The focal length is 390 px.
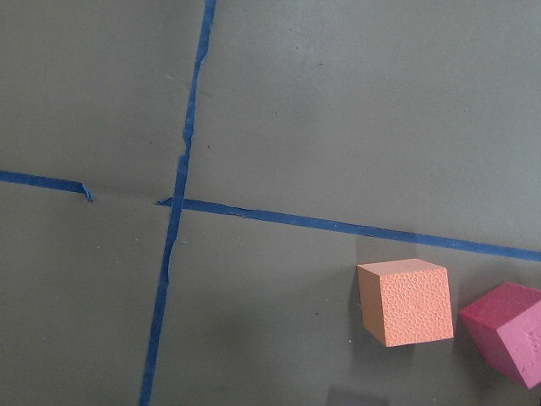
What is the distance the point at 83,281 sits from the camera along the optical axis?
36.4 centimetres

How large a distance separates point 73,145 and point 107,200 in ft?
0.20

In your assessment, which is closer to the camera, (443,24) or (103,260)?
(103,260)

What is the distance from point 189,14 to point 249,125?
120 millimetres

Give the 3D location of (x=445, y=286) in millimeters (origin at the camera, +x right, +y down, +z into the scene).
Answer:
(147, 71, 329)

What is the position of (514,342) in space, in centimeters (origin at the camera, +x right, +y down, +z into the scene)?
(20.9, 12.2, 33.6)

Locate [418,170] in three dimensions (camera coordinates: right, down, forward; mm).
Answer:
(147, -31, 391)

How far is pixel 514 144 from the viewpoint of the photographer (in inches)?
15.70

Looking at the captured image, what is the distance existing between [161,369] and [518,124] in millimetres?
430

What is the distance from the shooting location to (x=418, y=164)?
391 mm

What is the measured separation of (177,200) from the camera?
371 mm

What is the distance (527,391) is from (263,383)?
27.0 centimetres

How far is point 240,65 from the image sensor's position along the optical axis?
0.38m

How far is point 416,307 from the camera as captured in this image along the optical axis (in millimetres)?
327

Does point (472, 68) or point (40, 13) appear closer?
point (40, 13)

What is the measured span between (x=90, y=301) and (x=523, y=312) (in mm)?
388

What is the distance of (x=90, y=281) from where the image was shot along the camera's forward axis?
36.4 cm

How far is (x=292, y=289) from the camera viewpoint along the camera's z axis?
1.244 feet

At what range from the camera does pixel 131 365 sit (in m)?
0.37

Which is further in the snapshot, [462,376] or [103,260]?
[462,376]

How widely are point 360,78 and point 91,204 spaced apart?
0.28 m
